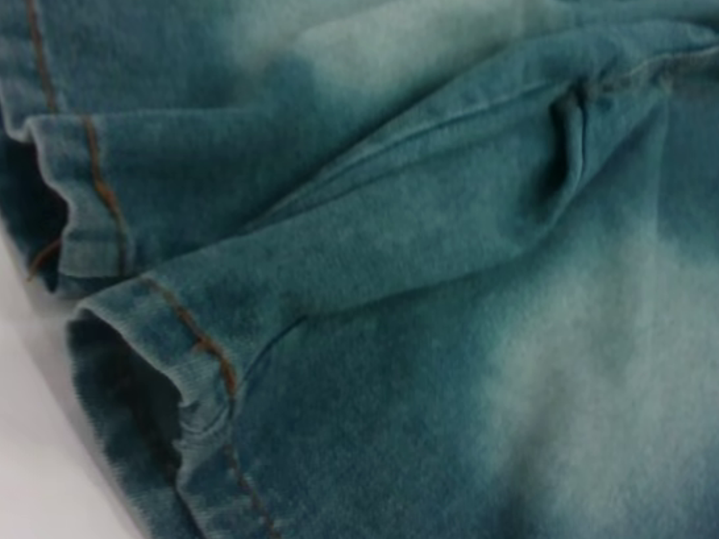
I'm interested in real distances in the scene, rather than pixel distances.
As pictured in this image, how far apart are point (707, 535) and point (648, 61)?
0.202 meters

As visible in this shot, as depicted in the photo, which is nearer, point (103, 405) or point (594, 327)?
point (103, 405)

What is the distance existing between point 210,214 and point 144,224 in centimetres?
2.5

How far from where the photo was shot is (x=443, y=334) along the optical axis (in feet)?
0.852

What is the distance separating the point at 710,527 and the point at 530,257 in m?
0.109

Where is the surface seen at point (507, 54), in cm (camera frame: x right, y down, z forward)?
(5.6, -8.1, 30.3)

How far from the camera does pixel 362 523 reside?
0.722ft

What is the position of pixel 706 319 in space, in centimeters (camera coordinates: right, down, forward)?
(13.8, 2.0, 32.0)

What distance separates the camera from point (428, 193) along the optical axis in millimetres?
260

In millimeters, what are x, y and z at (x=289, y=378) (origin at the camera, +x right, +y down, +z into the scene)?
(-20, 31, 229)

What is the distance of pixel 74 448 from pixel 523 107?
0.202m

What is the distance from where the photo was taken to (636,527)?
25.9cm

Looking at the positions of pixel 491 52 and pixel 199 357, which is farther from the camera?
pixel 491 52

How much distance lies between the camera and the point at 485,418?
25.4cm

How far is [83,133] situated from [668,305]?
22.4 cm

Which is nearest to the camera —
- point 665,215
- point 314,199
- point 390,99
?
point 314,199

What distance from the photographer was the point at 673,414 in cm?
28.9

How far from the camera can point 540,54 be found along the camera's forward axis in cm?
31.1

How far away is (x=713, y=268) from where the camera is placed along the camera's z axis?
341 millimetres

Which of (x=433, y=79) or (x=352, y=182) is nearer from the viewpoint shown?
(x=352, y=182)

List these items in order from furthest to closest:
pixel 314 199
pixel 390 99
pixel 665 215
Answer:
pixel 665 215 > pixel 390 99 > pixel 314 199

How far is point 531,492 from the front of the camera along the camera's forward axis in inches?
9.76

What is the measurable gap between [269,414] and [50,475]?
0.056m
